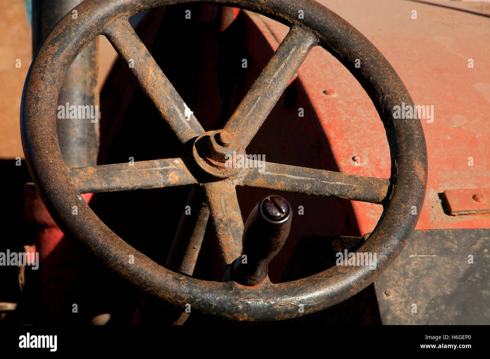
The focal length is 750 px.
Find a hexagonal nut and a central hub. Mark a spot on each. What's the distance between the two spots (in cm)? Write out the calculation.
Hexagonal nut: pixel (219, 148), depth: about 73.8 cm
Central hub: pixel (217, 153), depth: about 73.9 cm
Gap across the image: about 0.4 cm
Depth gap = 73.9 - 73.8 = 0.1 cm
Straight-line distance = sqrt(gap across the image^2 + depth gap^2) = sqrt(0.4^2 + 0.1^2) = 0.4 cm
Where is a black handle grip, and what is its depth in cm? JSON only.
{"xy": [262, 239], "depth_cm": 62.3}
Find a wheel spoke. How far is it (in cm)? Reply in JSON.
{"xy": [313, 182], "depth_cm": 77.2}
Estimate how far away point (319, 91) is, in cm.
100.9
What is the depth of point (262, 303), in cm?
65.7
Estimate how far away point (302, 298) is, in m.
0.666
